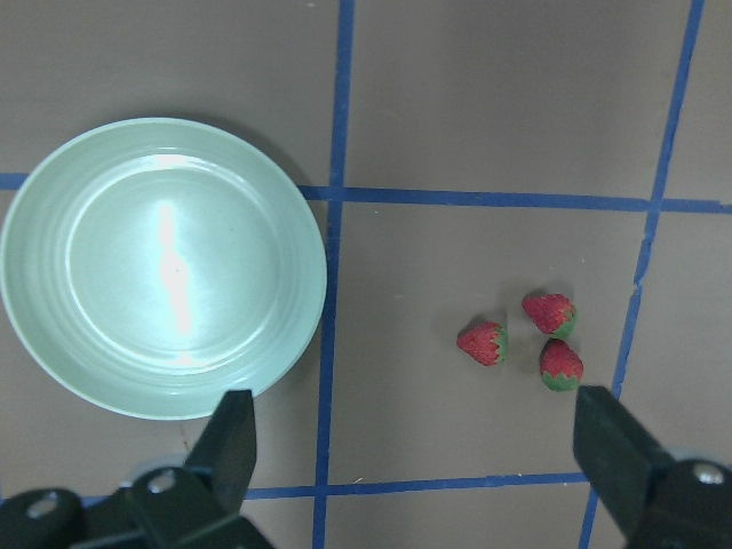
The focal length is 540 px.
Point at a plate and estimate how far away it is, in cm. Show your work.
Position in the image: (164, 256)
Edges: (162, 118), (162, 418)
Apparent span = 418 - 118 = 300 px
Physical span ≈ 19.7 cm
Depth = focal length × physical span / apparent span = 540 × 19.7 / 300 = 35.5 cm
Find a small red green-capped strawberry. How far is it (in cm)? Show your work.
Position in the image: (484, 342)
Edges: (475, 326), (494, 364)
Apparent span = √((494 - 475)² + (364 - 326)²) = 42 px
Physical span ≈ 3.0 cm
Depth = focal length × physical span / apparent span = 540 × 3.0 / 42 = 38.6 cm
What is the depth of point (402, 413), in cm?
41.9
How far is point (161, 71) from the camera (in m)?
0.330
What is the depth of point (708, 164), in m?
0.397
